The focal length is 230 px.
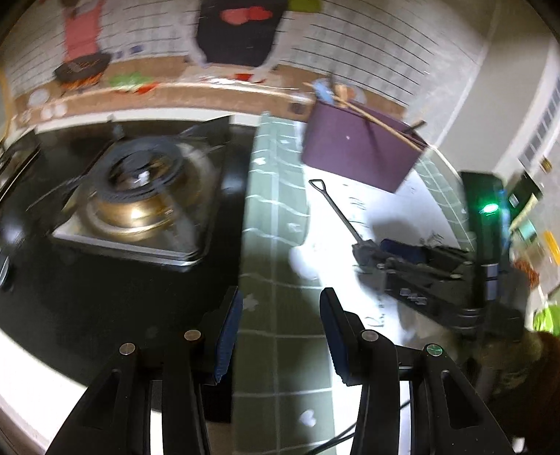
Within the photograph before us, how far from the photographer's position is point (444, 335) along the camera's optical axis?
19.3cm

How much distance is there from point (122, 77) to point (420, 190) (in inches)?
26.98

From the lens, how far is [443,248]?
0.192 metres

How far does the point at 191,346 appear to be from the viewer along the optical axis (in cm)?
6.7

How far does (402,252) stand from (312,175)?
17.0 cm

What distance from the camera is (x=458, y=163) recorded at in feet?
1.331

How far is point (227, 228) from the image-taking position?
0.720 ft

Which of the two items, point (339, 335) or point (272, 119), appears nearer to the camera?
point (339, 335)

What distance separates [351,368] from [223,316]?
0.055 m

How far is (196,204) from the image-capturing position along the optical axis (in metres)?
0.225

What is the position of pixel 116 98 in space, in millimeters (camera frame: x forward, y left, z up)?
(342, 365, 292)

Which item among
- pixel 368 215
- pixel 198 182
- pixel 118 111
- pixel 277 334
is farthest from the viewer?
pixel 118 111

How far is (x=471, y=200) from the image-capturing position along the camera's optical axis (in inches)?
4.06

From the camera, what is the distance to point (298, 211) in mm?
265

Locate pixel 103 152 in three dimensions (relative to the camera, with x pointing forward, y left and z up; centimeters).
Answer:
(25.0, 26.8, 11.6)

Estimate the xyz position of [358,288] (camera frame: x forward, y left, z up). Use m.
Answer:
(0.216, -0.081, -0.062)

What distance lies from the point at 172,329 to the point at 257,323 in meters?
0.068

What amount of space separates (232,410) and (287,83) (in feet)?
1.633

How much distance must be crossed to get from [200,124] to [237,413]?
297 mm

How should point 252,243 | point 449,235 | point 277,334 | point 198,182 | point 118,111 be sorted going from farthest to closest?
point 118,111
point 449,235
point 198,182
point 252,243
point 277,334

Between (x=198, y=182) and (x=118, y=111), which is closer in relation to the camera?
(x=198, y=182)

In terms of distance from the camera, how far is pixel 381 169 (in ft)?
1.045

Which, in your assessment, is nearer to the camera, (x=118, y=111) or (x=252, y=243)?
(x=252, y=243)
